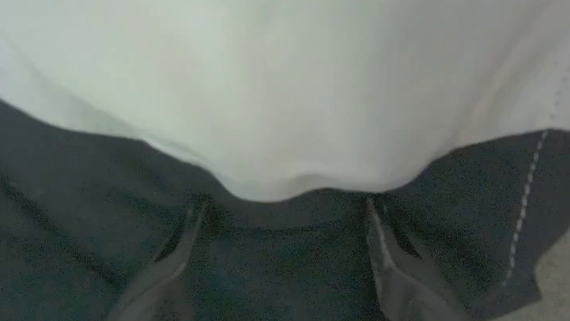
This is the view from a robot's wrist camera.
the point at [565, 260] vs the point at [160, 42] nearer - The point at [160, 42].
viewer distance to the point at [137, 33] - 8.5 centimetres.
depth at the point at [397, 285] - 8.0 centimetres.
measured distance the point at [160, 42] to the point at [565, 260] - 14.3 centimetres.
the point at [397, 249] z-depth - 8.5 centimetres.
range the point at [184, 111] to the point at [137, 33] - 2.0 centimetres.
